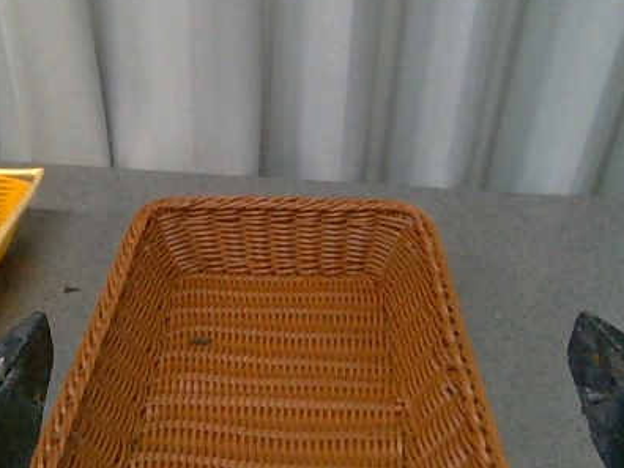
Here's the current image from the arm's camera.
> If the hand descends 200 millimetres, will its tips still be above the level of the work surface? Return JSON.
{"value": true}
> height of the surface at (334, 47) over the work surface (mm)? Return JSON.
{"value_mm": 152}
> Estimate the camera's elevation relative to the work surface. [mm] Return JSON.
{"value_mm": 341}
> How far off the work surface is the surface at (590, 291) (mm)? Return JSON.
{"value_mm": 0}
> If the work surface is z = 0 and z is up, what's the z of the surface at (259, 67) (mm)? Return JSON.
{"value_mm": 125}
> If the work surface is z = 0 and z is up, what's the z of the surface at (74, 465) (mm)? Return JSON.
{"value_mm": 46}
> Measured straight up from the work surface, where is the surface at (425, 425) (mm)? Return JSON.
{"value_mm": 27}
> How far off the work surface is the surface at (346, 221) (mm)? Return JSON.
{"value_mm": 57}
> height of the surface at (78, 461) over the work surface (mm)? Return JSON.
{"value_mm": 44}
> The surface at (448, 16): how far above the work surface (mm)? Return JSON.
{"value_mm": 185}
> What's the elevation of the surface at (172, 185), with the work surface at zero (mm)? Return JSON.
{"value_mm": 0}
